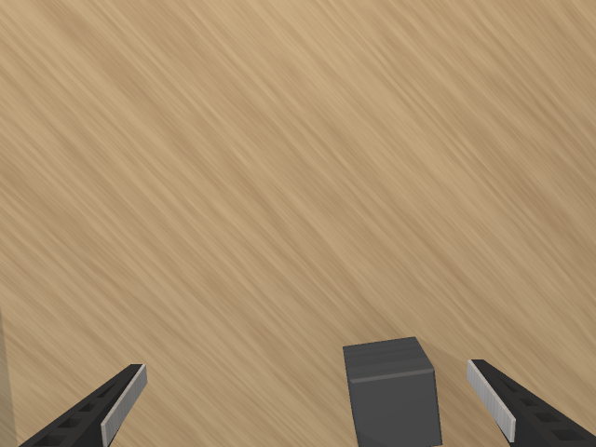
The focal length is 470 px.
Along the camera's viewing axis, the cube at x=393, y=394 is 158 millimetres out.
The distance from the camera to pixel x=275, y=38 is 167 millimetres.
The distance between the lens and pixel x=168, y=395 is 189 millimetres.
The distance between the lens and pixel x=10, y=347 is 186 millimetres.
